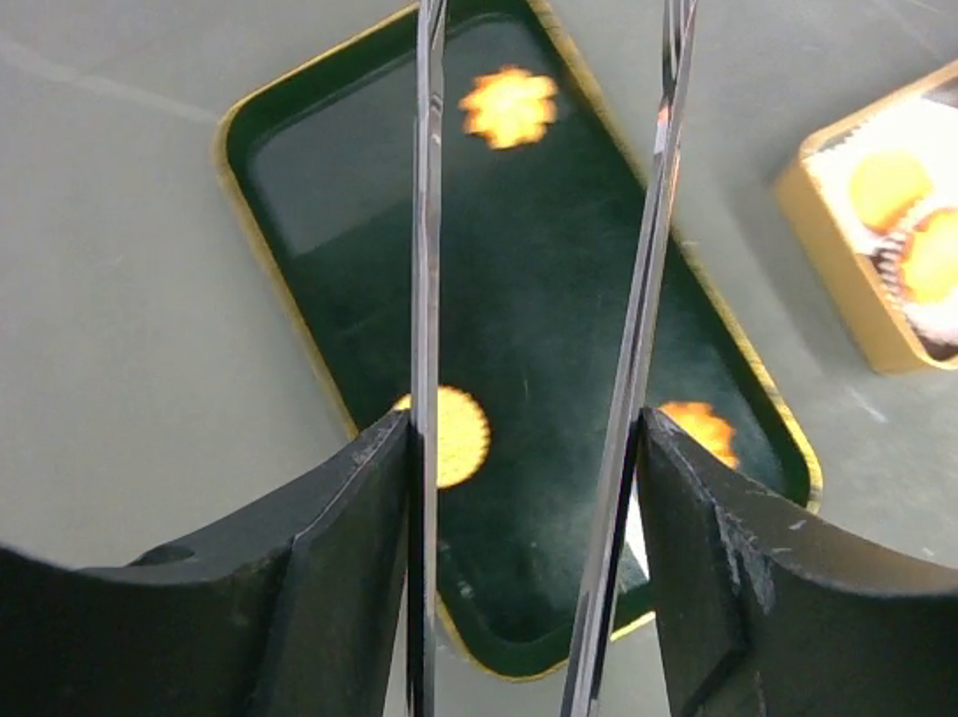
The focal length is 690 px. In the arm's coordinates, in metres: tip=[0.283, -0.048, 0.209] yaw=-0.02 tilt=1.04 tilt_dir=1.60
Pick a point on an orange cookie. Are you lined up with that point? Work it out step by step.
Orange cookie: at (943, 245)
Where the gripper would land if lowered straight down: (557, 442)
Offset right in the image ≈ 0.179 m
Offset up in the image ≈ 0.090 m
Image right, in the arm's axes = (cos(yaw), sin(yaw)) = (cos(-0.02), sin(-0.02)) = (1.000, -0.020)
Image up, in the arm's axes = (-sin(yaw), cos(yaw)) = (0.020, 1.000)
Move = offset right × image right + offset up × image up = 0.179 × (1.000, -0.020) + 0.090 × (0.020, 1.000) = (0.181, 0.086) m
Target = tip + move = (0.283, -0.048) + (0.181, 0.086) = (0.464, 0.038) m
Length of the move = √(0.181² + 0.086²) = 0.200 m
Lined up (within 0.02 m)? 0.200 ≥ 0.02, so no
